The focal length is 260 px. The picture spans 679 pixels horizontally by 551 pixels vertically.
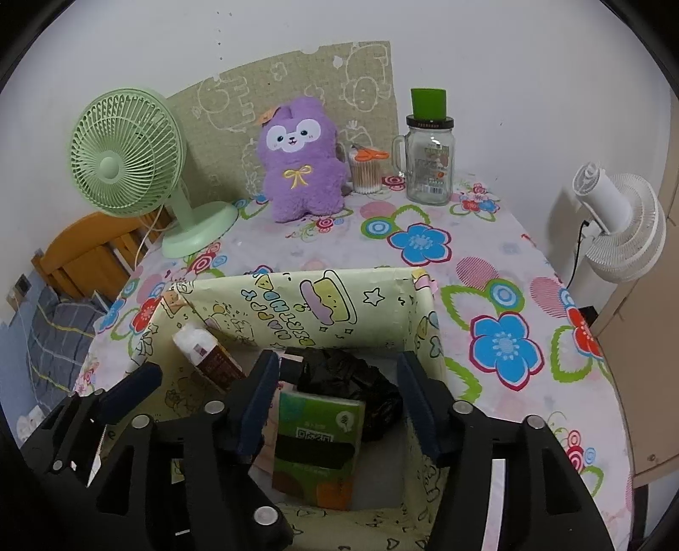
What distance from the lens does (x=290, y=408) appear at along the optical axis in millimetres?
147

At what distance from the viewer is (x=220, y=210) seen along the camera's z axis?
45.4cm

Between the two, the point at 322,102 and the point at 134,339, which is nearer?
the point at 134,339

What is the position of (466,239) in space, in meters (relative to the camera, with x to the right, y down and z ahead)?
(0.174, -0.069, 0.318)

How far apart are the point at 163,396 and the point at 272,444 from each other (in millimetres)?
90

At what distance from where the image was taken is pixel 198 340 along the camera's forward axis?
162mm

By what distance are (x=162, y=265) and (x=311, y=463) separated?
17.07 inches

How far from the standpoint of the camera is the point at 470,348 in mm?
213

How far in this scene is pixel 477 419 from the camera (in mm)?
67

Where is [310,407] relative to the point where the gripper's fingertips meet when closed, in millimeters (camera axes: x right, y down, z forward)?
(-17, 32, 13)

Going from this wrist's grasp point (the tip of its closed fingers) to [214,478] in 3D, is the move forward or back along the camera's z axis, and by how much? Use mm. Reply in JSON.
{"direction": "back", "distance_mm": 83}

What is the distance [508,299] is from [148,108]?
0.496 meters

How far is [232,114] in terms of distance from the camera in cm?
39.2

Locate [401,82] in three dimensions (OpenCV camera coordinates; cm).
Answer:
(11.7, -37.8, 35.2)

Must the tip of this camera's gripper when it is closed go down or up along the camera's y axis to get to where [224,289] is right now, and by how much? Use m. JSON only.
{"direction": "up", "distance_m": 0.037}

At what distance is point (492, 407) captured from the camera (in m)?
0.171

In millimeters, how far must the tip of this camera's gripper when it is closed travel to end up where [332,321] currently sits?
59

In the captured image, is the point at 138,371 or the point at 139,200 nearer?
the point at 138,371

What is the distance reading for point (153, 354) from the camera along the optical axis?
0.153 metres

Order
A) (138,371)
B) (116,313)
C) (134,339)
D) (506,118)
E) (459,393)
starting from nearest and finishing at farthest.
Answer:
1. (138,371)
2. (459,393)
3. (134,339)
4. (116,313)
5. (506,118)

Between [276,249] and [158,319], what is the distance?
0.733ft

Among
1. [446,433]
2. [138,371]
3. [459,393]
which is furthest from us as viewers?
[459,393]

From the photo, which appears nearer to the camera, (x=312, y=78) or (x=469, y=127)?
(x=312, y=78)

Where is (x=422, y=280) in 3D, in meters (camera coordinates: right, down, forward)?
(0.050, -0.006, 0.149)

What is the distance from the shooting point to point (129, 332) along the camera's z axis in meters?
0.299

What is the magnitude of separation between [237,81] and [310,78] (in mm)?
139

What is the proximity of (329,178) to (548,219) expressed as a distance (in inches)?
24.32
